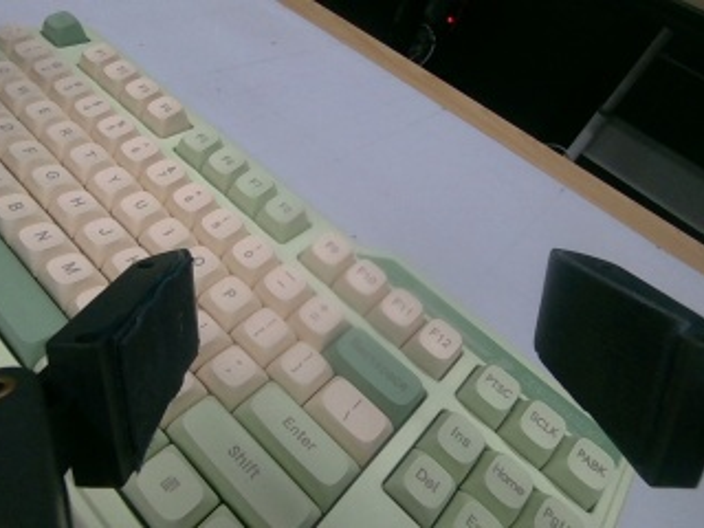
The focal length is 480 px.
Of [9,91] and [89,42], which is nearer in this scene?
[9,91]

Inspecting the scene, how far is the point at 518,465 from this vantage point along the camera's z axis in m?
0.16

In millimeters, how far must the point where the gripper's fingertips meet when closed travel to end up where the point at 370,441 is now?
66

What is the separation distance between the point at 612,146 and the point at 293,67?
1405mm

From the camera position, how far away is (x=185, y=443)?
140 millimetres

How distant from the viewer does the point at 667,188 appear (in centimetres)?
145.4

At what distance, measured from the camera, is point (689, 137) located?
1376 millimetres

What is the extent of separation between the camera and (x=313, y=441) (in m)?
0.15

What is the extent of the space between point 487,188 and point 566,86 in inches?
55.28

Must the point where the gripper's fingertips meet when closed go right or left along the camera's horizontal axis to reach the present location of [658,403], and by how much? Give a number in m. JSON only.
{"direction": "right", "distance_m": 0.042}

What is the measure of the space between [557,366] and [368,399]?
8.1 cm

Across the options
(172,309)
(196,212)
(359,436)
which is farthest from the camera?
(196,212)

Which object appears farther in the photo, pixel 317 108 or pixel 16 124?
pixel 317 108

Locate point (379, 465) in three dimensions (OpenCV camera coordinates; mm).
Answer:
(9, 66, 156)

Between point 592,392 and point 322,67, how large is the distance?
37.6 cm

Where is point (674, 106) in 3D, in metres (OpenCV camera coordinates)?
(0.896, -0.439, 1.367)

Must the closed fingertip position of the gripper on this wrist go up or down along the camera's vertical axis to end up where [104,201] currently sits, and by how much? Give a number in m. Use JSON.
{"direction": "up", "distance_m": 0.033}

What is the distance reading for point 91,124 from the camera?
0.712 ft

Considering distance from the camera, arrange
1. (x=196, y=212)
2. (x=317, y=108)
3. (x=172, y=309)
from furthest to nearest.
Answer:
(x=317, y=108) → (x=196, y=212) → (x=172, y=309)

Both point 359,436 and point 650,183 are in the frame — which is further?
point 650,183

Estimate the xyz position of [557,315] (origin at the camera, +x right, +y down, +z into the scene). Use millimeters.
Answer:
(40, 10, 94)

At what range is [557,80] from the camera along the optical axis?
60.61 inches

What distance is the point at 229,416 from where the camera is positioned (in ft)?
0.48

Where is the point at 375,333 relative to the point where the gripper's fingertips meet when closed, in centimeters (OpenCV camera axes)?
(0.5, 2.0, 7.4)

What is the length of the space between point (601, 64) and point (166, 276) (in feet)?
5.46

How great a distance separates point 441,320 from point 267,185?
95 mm

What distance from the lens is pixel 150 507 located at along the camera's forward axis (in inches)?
4.96
